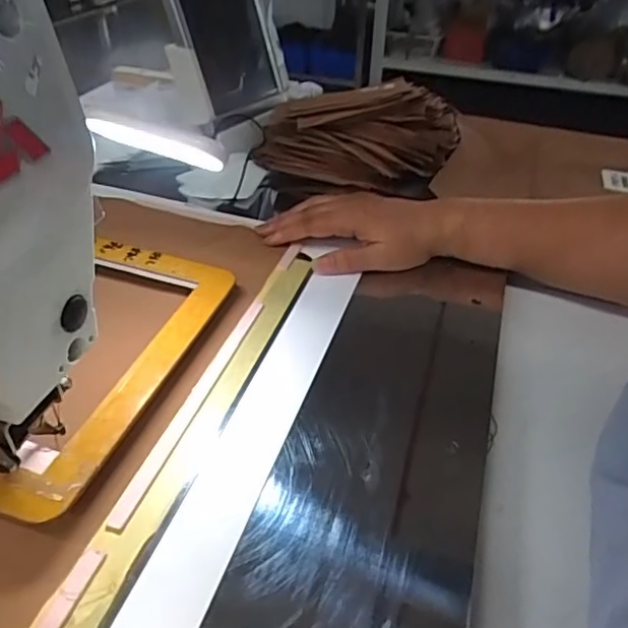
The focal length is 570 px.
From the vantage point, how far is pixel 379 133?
629mm

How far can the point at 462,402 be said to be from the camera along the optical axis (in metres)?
0.386

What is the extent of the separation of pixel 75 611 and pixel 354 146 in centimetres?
51.1

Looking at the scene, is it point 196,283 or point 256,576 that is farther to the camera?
point 196,283

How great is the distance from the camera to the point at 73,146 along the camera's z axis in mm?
241

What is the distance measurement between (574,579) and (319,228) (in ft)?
1.084

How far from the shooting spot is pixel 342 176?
63.4 centimetres

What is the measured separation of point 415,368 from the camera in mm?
411

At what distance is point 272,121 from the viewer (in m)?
0.668

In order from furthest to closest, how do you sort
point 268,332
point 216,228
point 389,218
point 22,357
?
1. point 216,228
2. point 389,218
3. point 268,332
4. point 22,357

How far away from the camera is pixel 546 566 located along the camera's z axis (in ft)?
0.995

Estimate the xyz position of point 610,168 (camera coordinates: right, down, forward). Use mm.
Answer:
(365, -180, 702)

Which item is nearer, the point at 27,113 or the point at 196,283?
the point at 27,113

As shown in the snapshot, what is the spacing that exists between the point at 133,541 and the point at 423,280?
32.4 cm

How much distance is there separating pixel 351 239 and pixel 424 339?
0.420 ft

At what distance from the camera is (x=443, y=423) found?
37.4 cm

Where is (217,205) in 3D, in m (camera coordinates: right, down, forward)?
(-0.101, -0.114, 0.601)

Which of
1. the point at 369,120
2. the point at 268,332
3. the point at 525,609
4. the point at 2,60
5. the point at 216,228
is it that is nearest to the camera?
the point at 2,60

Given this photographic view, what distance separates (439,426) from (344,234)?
208mm

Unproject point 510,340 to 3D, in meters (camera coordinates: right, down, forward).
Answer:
(0.151, 0.021, 0.436)

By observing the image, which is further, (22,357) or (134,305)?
(134,305)

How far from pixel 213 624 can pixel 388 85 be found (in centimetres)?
58.3

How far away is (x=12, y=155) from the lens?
0.689 feet
